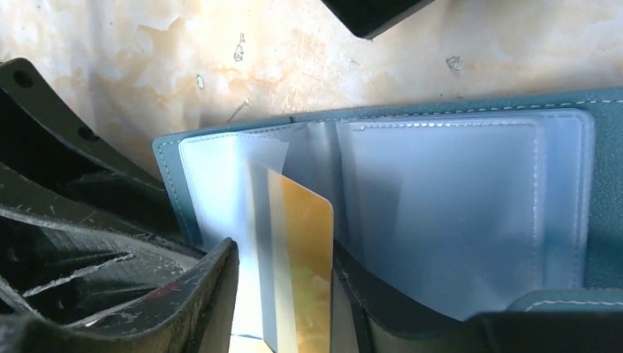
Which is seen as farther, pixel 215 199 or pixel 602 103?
pixel 215 199

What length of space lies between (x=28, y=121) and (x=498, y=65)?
17.6 cm

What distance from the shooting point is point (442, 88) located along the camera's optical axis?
0.390 ft

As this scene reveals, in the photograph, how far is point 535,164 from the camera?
107 mm

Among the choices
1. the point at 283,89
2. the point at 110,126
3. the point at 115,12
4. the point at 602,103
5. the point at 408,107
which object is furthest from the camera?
the point at 110,126

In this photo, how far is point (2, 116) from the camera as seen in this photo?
152 millimetres

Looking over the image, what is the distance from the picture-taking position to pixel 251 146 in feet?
0.45

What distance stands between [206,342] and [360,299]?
36 mm

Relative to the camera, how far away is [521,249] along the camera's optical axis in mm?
113

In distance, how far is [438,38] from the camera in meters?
0.12

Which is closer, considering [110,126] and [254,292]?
[254,292]

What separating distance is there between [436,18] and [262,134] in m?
0.07

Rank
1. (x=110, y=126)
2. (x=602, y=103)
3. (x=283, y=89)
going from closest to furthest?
1. (x=602, y=103)
2. (x=283, y=89)
3. (x=110, y=126)

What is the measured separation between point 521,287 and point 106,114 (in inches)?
7.96

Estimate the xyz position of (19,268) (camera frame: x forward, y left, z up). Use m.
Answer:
(0.145, 0.118, -0.037)

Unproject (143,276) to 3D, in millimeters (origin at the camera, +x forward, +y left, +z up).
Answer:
(152, 69, -41)

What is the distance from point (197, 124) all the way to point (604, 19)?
0.14 m

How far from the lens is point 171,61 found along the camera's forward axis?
0.547 ft

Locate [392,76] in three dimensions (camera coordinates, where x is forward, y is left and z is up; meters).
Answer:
(0.125, -0.026, 0.032)

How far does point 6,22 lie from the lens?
8.62 inches

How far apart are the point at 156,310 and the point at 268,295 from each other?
76mm

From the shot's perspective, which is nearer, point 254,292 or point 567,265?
point 567,265

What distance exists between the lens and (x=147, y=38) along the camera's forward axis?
0.559ft
